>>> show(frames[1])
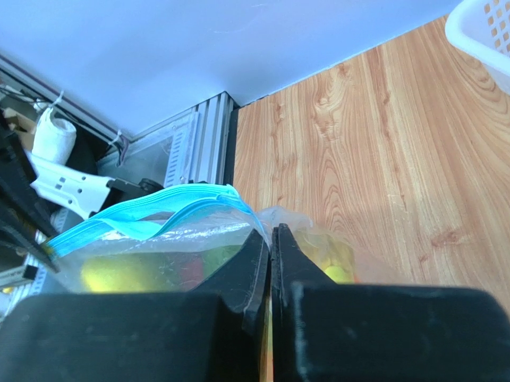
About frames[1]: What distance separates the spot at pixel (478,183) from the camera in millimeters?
342 millimetres
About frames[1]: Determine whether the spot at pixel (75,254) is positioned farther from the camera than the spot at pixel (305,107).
no
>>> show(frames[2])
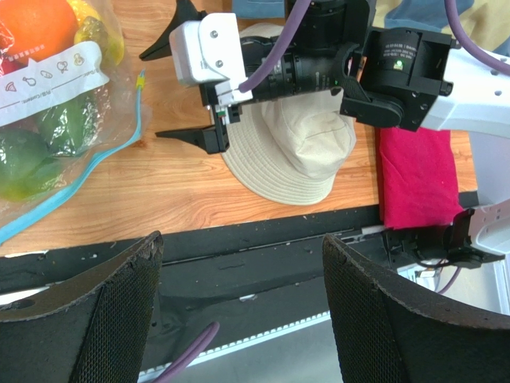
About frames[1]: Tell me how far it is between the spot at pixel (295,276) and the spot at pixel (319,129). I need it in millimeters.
443 millimetres
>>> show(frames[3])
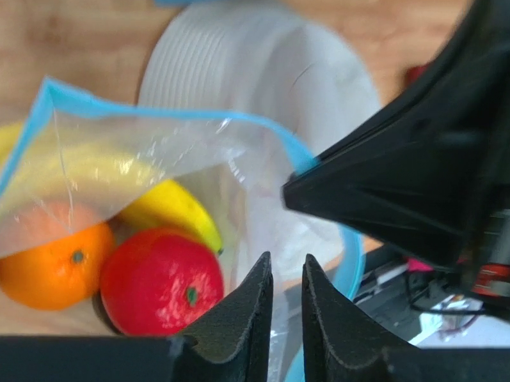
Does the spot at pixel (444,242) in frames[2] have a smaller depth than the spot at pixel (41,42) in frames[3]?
no
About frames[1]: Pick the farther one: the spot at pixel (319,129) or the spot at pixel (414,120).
the spot at pixel (319,129)
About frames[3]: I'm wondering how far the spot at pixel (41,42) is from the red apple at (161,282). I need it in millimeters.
196 millimetres
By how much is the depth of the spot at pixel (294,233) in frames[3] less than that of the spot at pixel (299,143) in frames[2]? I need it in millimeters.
110 millimetres
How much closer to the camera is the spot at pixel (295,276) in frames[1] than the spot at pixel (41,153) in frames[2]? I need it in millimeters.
221 millimetres
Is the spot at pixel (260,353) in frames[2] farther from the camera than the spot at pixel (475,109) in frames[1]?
yes
